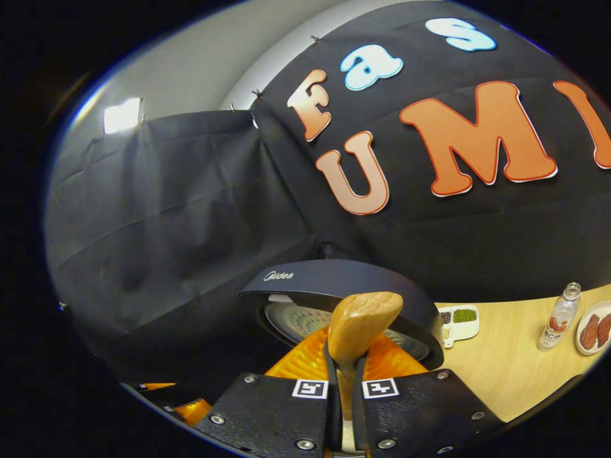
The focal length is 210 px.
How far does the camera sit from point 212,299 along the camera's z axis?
762 mm

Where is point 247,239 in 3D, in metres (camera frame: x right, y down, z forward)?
(-0.267, 0.053, 0.916)

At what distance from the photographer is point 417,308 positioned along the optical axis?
0.358ft

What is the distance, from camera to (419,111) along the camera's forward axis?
1.324 feet

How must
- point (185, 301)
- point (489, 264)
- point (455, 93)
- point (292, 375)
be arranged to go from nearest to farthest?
1. point (292, 375)
2. point (455, 93)
3. point (489, 264)
4. point (185, 301)

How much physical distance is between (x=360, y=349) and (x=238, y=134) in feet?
3.969

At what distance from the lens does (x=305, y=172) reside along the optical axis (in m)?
0.883

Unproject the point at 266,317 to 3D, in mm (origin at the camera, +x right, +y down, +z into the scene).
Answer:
(-51, 118, 222)

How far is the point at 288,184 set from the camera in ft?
3.183

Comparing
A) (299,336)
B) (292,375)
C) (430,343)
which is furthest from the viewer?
(299,336)

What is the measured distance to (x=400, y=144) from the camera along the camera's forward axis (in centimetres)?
49.7

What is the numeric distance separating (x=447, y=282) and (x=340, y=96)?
0.825m

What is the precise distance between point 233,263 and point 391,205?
2.271 ft

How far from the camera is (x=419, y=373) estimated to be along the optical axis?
5.7 cm

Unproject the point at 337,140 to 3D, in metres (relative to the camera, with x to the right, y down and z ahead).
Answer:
(0.104, -0.363, 0.671)

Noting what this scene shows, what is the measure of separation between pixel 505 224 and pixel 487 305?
286 mm

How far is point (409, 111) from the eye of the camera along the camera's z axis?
425 millimetres

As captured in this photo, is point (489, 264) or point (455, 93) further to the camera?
point (489, 264)

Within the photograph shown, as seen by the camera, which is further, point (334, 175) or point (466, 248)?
point (334, 175)

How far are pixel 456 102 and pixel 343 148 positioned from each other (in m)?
0.429

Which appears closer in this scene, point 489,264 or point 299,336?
point 299,336

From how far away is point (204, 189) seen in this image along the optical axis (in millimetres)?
853

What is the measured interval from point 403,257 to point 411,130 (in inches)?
18.98
